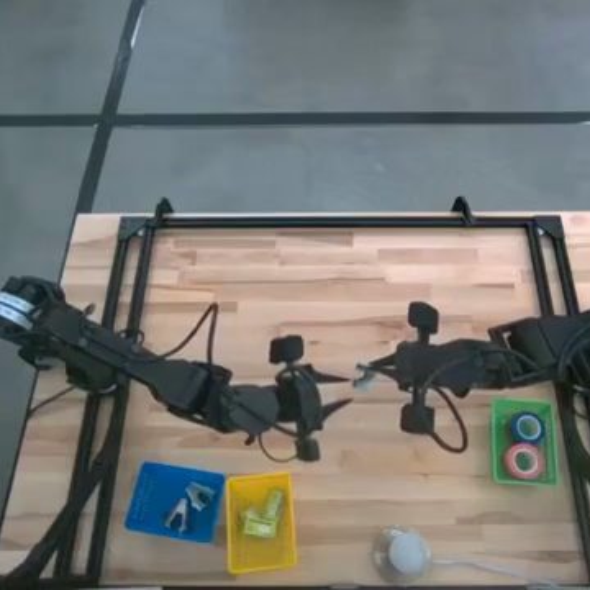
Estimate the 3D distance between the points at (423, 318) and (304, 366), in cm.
18.9
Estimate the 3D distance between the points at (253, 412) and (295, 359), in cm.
12.7
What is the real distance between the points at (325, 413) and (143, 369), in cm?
26.5
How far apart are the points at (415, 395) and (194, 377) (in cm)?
31.1
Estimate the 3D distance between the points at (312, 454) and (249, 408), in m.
0.14
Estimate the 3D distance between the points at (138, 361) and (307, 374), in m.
0.24
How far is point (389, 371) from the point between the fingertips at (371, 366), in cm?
4.2
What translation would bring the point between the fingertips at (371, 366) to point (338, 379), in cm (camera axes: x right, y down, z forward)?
-5.2, 1.7, -2.1
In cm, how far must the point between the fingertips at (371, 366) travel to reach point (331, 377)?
6.8
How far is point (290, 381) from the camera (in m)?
0.70
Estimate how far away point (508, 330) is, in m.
0.69
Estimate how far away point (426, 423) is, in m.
0.74
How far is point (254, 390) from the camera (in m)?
0.66
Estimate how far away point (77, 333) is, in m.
0.66
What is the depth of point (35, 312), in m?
0.69
